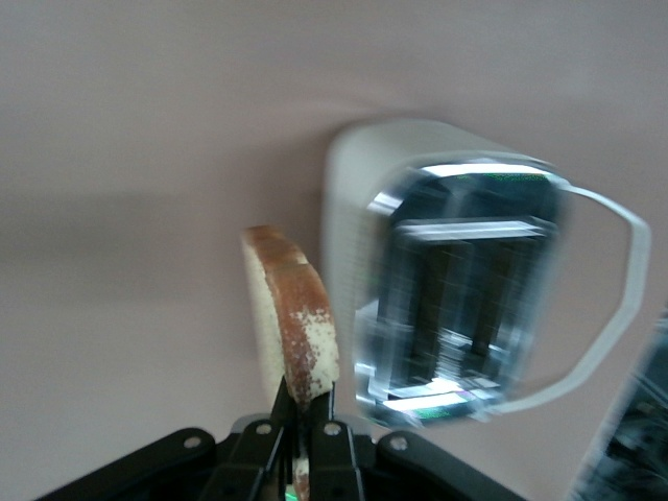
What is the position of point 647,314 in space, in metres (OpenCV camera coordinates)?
(0.488, 0.098, 0.628)

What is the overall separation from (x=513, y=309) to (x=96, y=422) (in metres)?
0.524

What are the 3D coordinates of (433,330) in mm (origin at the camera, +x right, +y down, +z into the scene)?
(81, 65, 336)

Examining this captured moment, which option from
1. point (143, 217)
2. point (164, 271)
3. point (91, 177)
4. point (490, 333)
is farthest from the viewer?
point (164, 271)

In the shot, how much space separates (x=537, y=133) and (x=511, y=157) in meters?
0.225

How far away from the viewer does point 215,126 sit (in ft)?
1.278

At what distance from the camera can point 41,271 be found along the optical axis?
41.9 centimetres

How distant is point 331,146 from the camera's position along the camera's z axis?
16.48 inches

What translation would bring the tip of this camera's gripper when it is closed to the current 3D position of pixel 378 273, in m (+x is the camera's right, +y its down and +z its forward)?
(0.040, -0.044, 0.123)

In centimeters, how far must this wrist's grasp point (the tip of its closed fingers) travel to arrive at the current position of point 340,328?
25.3

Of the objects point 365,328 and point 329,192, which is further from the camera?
point 329,192

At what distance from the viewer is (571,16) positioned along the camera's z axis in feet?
1.331

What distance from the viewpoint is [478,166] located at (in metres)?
0.263

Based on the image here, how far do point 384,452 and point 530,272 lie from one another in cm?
25.4

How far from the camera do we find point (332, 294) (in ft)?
1.528

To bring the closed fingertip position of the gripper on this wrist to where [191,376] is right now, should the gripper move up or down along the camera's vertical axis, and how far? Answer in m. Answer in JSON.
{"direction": "down", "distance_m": 0.099}

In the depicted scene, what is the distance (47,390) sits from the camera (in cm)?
48.4

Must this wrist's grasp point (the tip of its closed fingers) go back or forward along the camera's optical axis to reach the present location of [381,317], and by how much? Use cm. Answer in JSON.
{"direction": "forward", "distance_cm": 14.1}

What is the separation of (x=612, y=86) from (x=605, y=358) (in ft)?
1.435

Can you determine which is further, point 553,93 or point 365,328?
point 553,93

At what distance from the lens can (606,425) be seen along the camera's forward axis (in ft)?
2.441

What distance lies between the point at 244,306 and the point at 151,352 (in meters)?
0.128

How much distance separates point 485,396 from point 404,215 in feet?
0.655

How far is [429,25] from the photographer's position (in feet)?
1.263

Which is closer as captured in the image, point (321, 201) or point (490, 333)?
point (490, 333)

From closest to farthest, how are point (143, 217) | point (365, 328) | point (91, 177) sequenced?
1. point (365, 328)
2. point (91, 177)
3. point (143, 217)

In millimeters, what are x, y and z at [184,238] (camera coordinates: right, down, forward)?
(-164, -15, 432)
